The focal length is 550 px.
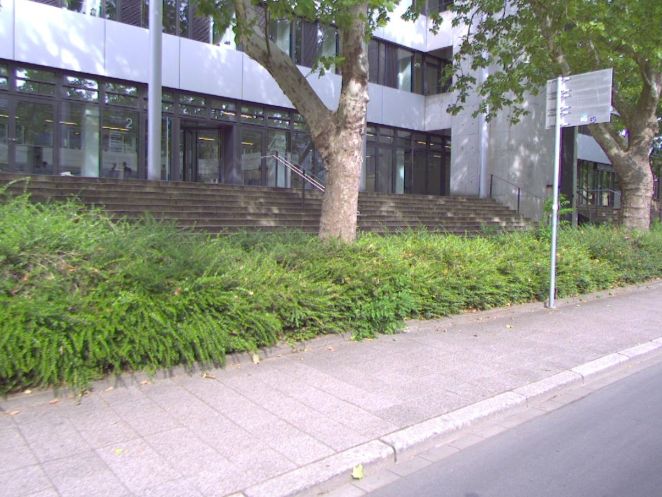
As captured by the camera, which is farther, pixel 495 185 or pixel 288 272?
pixel 495 185

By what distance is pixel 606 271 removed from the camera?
406 inches

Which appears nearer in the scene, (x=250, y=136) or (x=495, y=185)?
(x=495, y=185)

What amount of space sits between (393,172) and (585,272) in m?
16.5

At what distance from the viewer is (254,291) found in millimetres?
5224

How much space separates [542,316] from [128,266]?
577 centimetres

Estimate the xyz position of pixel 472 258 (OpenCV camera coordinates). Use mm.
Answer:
(2092, 138, 8192)

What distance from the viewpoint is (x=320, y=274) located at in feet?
20.4

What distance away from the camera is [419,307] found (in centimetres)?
695

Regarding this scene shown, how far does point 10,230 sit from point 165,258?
1.24 m

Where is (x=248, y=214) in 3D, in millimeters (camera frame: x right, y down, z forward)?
(-2058, -813, 13417)

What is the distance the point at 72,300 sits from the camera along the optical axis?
13.4ft

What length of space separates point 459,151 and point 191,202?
15846 mm

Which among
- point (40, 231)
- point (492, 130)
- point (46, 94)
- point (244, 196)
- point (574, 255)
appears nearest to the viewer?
point (40, 231)

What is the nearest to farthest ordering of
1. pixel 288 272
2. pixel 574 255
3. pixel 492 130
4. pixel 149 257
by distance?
1. pixel 149 257
2. pixel 288 272
3. pixel 574 255
4. pixel 492 130

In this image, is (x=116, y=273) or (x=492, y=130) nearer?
(x=116, y=273)

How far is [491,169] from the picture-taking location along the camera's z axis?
24145 millimetres

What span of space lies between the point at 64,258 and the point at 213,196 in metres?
9.57

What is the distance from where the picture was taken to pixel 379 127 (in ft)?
91.8

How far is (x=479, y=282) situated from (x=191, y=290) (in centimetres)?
438

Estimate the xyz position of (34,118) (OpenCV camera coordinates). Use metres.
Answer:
(-12.66, -5.36, 22.72)

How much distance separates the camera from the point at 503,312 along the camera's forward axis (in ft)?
26.1

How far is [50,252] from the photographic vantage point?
14.6ft
